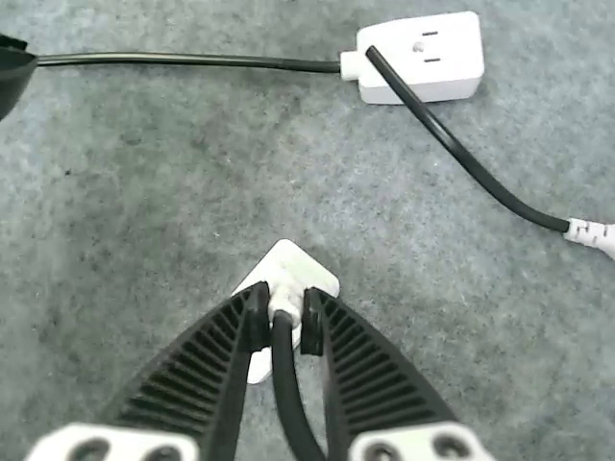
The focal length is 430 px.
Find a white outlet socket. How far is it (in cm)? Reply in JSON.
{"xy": [423, 56], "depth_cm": 17.4}
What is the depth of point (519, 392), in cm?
17.7
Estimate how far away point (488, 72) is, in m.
0.20
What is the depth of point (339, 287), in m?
0.18
